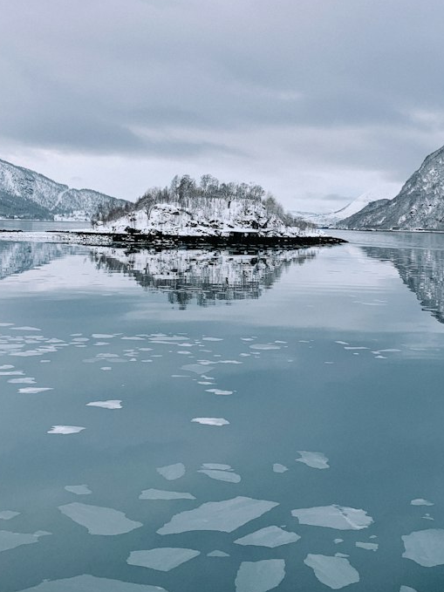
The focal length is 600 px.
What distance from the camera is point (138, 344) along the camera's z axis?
63.7 ft

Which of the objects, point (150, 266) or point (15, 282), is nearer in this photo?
point (15, 282)

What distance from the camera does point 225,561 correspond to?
734 centimetres

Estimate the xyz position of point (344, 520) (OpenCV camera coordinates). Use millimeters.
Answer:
(1642, 2954, 8236)

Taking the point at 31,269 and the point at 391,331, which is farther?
the point at 31,269

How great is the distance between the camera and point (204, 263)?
61.2 m

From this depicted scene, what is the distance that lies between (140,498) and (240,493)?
56.0 inches

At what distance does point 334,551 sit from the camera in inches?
296

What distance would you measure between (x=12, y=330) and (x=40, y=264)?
35.8 m

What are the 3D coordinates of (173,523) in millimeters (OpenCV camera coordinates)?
(-614, 2932, 8202)

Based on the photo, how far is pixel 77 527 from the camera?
811cm

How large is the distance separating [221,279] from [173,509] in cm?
3461

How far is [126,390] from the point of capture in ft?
47.0

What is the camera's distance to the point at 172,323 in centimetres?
2367

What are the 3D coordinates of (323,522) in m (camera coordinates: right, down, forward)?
(1.35, 2.97, 8.20)

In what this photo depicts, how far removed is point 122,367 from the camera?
646 inches

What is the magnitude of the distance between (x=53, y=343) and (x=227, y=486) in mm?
11429

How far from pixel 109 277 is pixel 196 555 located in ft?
122

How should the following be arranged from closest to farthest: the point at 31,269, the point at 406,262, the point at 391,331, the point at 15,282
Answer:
1. the point at 391,331
2. the point at 15,282
3. the point at 31,269
4. the point at 406,262

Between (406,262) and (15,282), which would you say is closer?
(15,282)

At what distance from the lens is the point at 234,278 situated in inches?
1718

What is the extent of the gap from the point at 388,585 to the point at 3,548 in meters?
4.48

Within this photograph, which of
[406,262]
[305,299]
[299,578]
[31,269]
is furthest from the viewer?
[406,262]
